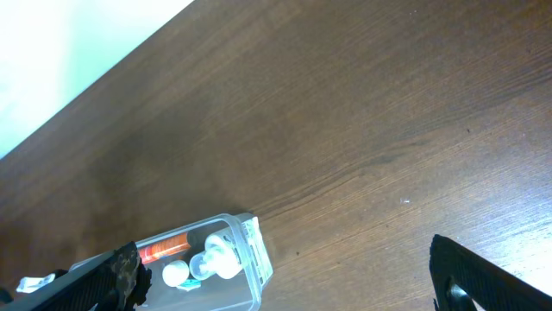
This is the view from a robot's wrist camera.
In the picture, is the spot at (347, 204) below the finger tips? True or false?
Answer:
false
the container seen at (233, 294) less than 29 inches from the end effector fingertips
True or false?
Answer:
true
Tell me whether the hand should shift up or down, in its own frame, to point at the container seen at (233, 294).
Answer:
down
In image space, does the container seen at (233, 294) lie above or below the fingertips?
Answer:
below
